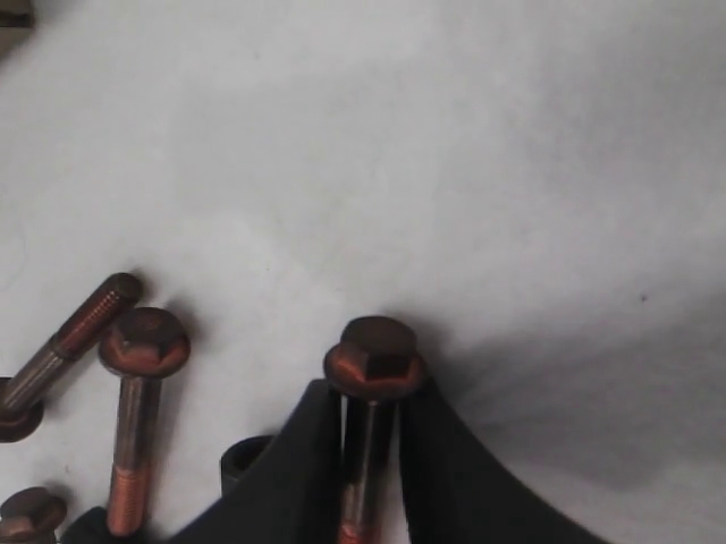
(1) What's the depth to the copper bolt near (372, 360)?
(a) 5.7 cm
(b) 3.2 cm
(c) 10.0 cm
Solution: c
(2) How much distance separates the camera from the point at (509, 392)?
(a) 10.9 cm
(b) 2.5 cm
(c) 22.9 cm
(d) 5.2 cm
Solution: a
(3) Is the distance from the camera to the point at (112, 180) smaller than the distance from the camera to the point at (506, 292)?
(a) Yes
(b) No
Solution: b
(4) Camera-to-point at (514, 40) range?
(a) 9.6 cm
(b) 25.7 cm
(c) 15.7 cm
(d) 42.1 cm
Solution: a
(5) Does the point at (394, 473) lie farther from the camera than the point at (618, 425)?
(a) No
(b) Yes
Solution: b
